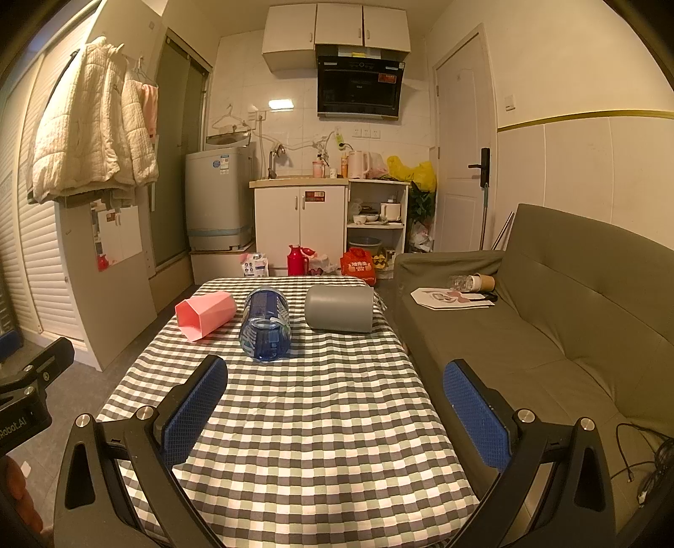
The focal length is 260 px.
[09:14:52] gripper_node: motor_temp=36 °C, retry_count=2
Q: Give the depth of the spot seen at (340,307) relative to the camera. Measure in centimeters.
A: That's 38 cm.
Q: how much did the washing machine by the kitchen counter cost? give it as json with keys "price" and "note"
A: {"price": null, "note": "can't tell the price from a photo"}
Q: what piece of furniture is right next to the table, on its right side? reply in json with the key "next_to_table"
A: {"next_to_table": "sofa"}
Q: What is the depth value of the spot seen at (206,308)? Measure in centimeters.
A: That's 35 cm.
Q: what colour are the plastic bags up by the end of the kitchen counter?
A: they're bright yellow.
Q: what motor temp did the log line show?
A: 36 °C
